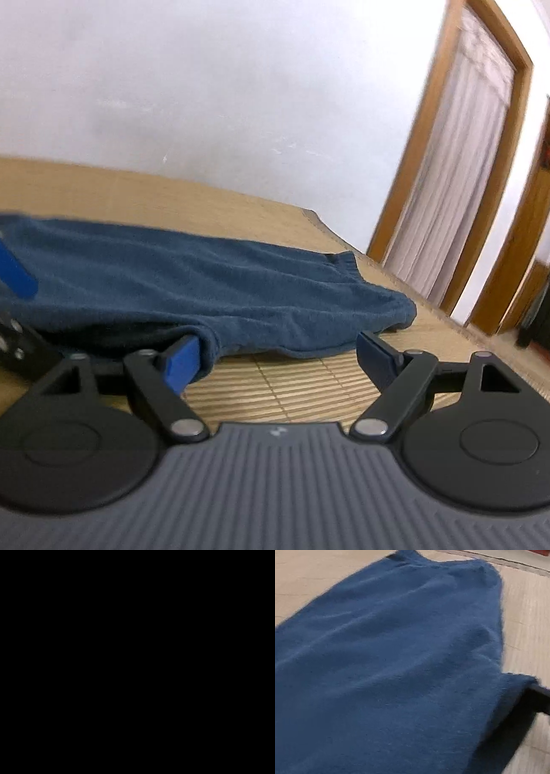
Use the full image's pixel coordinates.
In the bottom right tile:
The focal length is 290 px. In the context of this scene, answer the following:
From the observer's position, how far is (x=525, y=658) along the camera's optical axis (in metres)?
0.293

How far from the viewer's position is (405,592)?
0.364 meters

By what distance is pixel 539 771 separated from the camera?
187 mm

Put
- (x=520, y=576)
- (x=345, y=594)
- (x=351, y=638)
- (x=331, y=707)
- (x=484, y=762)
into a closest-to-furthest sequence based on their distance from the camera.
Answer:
(x=484, y=762) < (x=331, y=707) < (x=351, y=638) < (x=345, y=594) < (x=520, y=576)

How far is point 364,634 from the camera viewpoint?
0.945ft

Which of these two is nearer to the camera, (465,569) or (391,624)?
(391,624)

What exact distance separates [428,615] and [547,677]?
0.140 metres

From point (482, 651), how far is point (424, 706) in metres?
0.086

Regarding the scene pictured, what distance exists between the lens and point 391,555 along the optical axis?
1.461 feet

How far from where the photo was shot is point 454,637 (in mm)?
273

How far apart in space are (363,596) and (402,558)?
0.409 feet

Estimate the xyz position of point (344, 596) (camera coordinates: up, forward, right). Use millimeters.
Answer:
(83, 354, -83)

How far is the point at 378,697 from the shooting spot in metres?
0.221

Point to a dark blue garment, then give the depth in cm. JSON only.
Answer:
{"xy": [355, 668], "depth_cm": 25.0}

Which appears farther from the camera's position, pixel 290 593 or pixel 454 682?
pixel 290 593

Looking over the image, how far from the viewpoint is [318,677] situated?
239mm

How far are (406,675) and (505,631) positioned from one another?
15.7 centimetres

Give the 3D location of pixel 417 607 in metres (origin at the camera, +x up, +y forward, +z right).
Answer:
(0.062, 0.328, 0.006)
